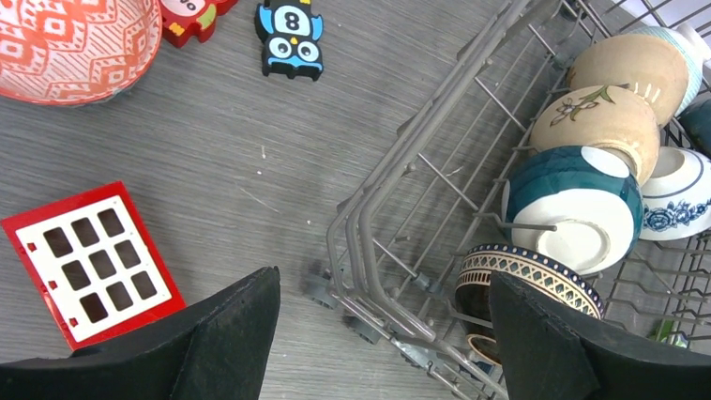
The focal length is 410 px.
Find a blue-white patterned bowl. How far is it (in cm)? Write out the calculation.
Position in the image: (687, 192)
Edge pixels: (686, 236), (688, 150)
Size in pixels = √((688 - 686)² + (236 - 150)²) = 86 px
Actual size ≈ 8.7 cm
Depth = focal length × actual size / size in pixels = 410 × 8.7 / 86 = 41.5 cm
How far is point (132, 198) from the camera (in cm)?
28.5
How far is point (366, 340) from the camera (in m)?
0.345
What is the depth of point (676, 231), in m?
0.409
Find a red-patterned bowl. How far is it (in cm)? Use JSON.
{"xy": [73, 46], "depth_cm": 27.3}
